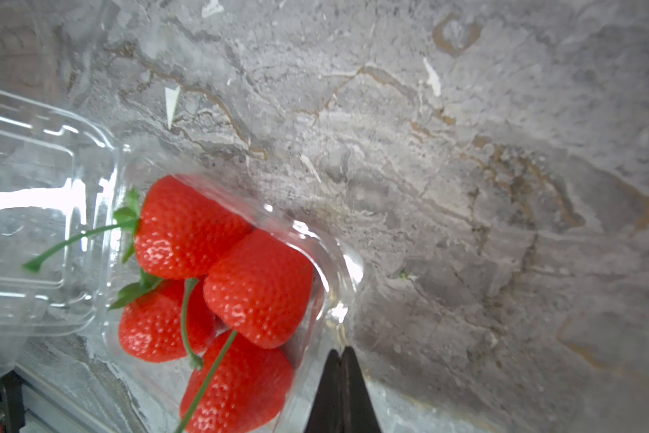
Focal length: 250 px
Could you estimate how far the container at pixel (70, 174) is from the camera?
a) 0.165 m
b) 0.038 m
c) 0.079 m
a)
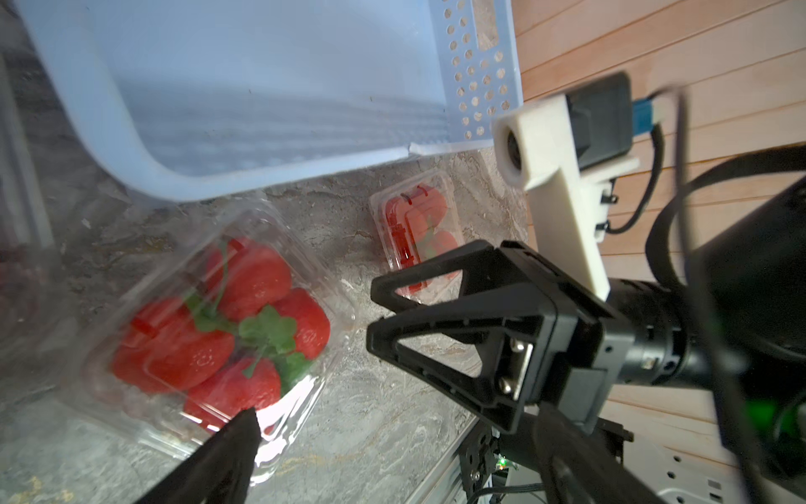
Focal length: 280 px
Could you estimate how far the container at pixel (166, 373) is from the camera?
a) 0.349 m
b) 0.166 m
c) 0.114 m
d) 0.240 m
c)
